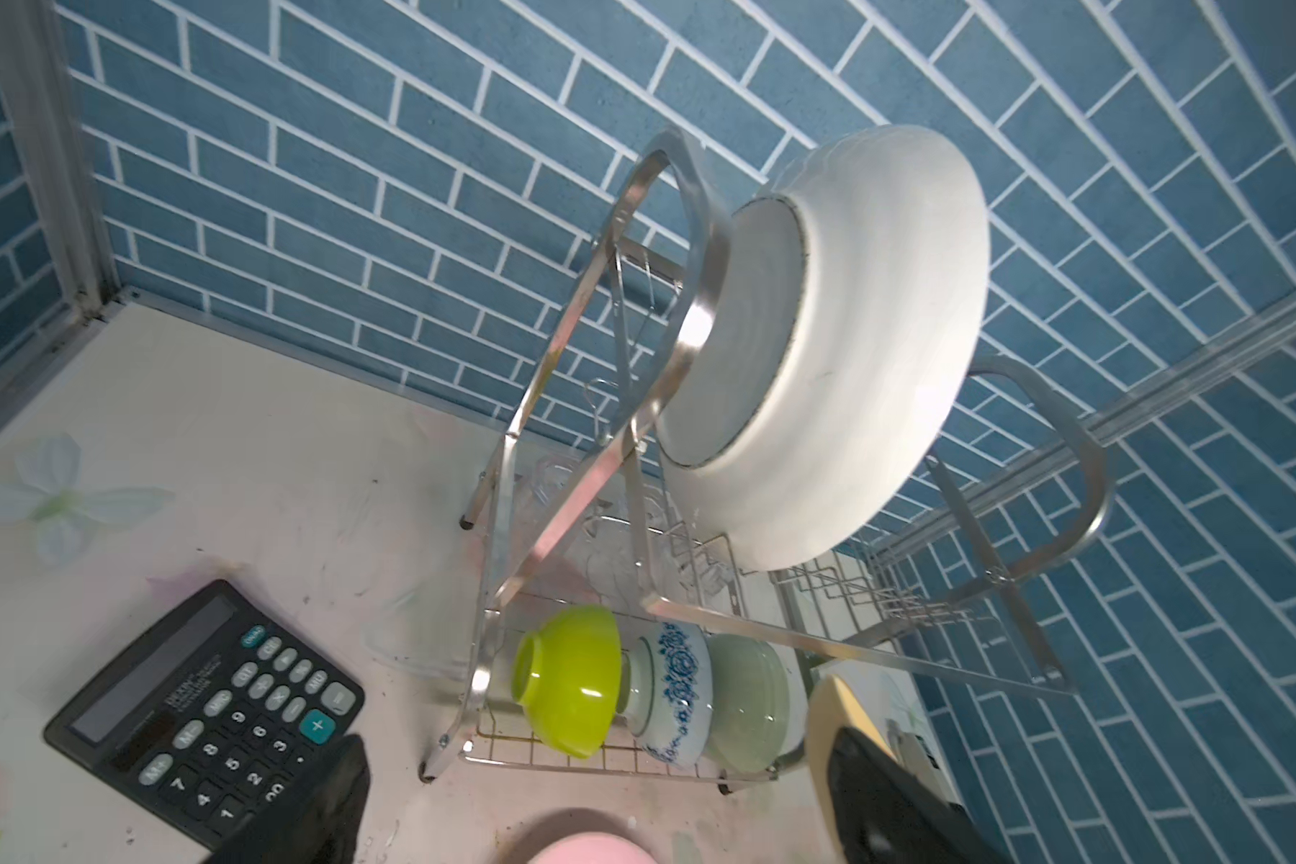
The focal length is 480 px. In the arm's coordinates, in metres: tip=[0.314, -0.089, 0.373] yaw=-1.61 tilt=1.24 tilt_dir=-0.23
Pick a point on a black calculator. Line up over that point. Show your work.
Black calculator: at (207, 711)
Where the gripper would land: below the picture
Offset right in the picture ≈ -0.110 m
Offset up in the picture ≈ 0.087 m
Picture right, in the arm's axes = (cos(yaw), sin(yaw)) = (cos(-1.61), sin(-1.61)) = (-0.039, -0.999)
Picture up, in the arm's axes = (-sin(yaw), cos(yaw)) = (0.999, -0.039)
Move = offset right · picture right + offset up · picture up = -0.110 · (-0.039, -0.999) + 0.087 · (0.999, -0.039) = (0.091, 0.106) m
Target = tip + move = (0.314, -0.089) + (0.091, 0.106) = (0.405, 0.017) m
Length of the move = √(0.091² + 0.106²) = 0.140 m
Lined up before moving (within 0.02 m)? 0.140 ≥ 0.02, so no
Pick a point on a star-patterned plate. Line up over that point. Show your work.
Star-patterned plate: at (857, 358)
Where the gripper would land: below the picture
Offset right in the picture ≈ 0.082 m
Offset up in the picture ≈ 0.117 m
Picture right, in the arm's axes = (cos(yaw), sin(yaw)) = (cos(-1.61), sin(-1.61)) = (-0.039, -0.999)
Picture up, in the arm's axes = (-sin(yaw), cos(yaw)) = (0.999, -0.039)
Move = offset right · picture right + offset up · picture up = 0.082 · (-0.039, -0.999) + 0.117 · (0.999, -0.039) = (0.114, -0.086) m
Target = tip + move = (0.314, -0.089) + (0.114, -0.086) = (0.428, -0.175) m
Length of the move = √(0.114² + (-0.086)²) = 0.143 m
Lined up before moving (within 0.02 m)? 0.143 ≥ 0.02, so no
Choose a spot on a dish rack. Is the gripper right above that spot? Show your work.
Dish rack: at (702, 303)
Where the gripper would land: below the picture
Offset right in the picture ≈ 0.033 m
Offset up in the picture ≈ 0.141 m
Picture right, in the arm's axes = (cos(yaw), sin(yaw)) = (cos(-1.61), sin(-1.61)) = (-0.039, -0.999)
Picture up, in the arm's axes = (-sin(yaw), cos(yaw)) = (0.999, -0.039)
Move = offset right · picture right + offset up · picture up = 0.033 · (-0.039, -0.999) + 0.141 · (0.999, -0.039) = (0.140, -0.038) m
Target = tip + move = (0.314, -0.089) + (0.140, -0.038) = (0.454, -0.127) m
Length of the move = √(0.140² + (-0.038)²) = 0.145 m
Lined up (within 0.02 m)? 0.145 ≥ 0.02, so no
